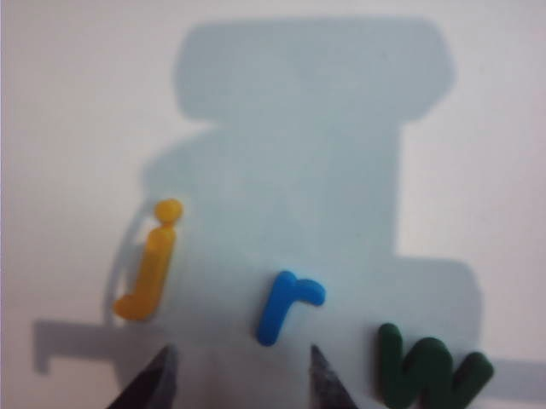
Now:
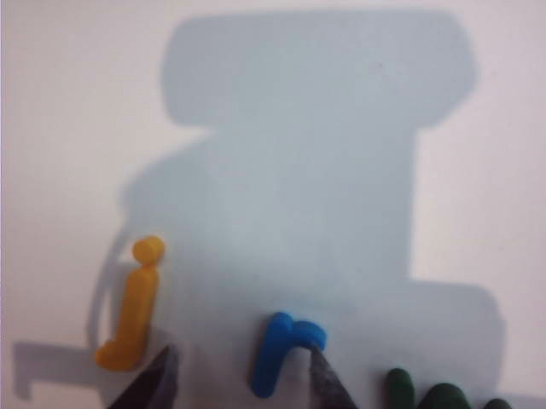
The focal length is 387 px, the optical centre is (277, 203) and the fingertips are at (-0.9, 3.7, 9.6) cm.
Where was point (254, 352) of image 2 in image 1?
[260, 304]
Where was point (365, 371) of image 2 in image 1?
[359, 325]
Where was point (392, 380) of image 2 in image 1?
[382, 333]
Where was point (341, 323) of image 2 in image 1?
[339, 281]
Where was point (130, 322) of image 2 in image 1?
[148, 276]
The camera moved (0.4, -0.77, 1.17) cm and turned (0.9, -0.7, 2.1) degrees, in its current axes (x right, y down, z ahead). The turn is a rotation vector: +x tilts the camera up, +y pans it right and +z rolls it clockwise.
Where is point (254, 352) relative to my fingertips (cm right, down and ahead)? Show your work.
Same point in image 1: (260, 304)
Lens distortion: small
Without the rotation = (260, 304) rotated by (-0.9, 0.7, -2.1) degrees = (269, 311)
Parallax in y = 311 − 352 = -41 px
Pixels from centre = 311 − 203 = 108 px
Depth = (focal length × move down − pixels from centre × move ahead) ÷ parallax = (387 × (-0.77) − 108 × 1.17) ÷ (-41) = (-297.99 − 126.36) ÷ (-41) = -424.35 ÷ (-41) = 10.4 cm
Right of the camera = (x − centre x) × depth ÷ focal length = (254 − 277) × 10.4 ÷ 387 = -0.6 cm
Down from the camera = (y − centre y) × depth ÷ focal length = (352 − 203) × 10.4 ÷ 387 = 4.0 cm
From the fingertips = (right, down, depth) − fingertips = (-0.6, 4.0, 10.4) − (-0.9, 3.7, 9.6) = (0.3, 0.3, 0.8) cm
Would the fingertips close on that exact spot? yes
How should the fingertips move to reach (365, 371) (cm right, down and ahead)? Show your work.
Same point in image 1: (359, 325)
Lens distortion: small
Without the rotation = (359, 325) rotated by (-0.9, 0.7, -2.1) degrees = (369, 329)
Parallax in y = 329 − 371 = -42 px
Pixels from centre = 329 − 203 = 126 px
Depth = (focal length × move down − pixels from centre × move ahead) ÷ parallax = (387 × (-0.77) − 126 × 1.17) ÷ (-42) = (-297.99 − 147.42) ÷ (-42) = -445.41 ÷ (-42) = 10.6 cm
Right of the camera = (x − centre x) × depth ÷ focal length = (365 − 277) × 10.6 ÷ 387 = 2.4 cm
Down from the camera = (y − centre y) × depth ÷ focal length = (371 − 203) × 10.6 ÷ 387 = 4.6 cm
From the fingertips = (right, down, depth) − fingertips = (2.4, 4.6, 10.6) − (-0.9, 3.7, 9.6) = (3.3, 0.9, 1.0) cm
Would the fingertips close on that exact spot? maybe
